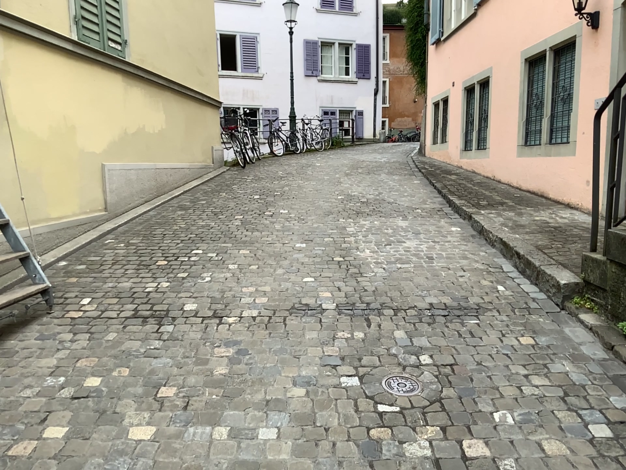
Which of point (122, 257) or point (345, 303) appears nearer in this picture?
point (345, 303)

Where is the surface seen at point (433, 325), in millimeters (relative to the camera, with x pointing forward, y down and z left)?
(3127, 543, -752)

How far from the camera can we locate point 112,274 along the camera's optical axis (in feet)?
13.2

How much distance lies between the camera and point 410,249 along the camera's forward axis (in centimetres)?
469

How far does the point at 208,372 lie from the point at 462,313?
5.39 ft

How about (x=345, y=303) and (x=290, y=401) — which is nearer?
(x=290, y=401)

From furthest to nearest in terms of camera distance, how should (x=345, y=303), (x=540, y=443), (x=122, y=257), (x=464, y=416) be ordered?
(x=122, y=257), (x=345, y=303), (x=464, y=416), (x=540, y=443)

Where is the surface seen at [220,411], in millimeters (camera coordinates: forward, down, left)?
(2293, 776, 387)

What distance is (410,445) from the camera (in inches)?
82.0

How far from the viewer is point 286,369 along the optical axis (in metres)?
2.63

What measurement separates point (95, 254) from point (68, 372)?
2050 millimetres

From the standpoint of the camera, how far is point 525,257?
4016mm

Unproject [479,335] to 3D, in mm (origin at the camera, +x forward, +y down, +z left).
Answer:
(2994, 576, -988)

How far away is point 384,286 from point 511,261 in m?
1.20

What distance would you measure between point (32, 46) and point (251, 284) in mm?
2713

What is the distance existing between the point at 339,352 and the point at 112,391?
1.15 m

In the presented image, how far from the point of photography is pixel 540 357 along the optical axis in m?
2.74

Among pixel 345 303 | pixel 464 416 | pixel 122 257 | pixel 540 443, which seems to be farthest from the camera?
pixel 122 257

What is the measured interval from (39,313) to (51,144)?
1.84m

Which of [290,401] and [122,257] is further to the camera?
[122,257]

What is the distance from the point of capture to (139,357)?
275cm

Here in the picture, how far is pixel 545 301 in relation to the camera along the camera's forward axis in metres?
3.47

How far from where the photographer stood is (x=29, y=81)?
13.9 ft
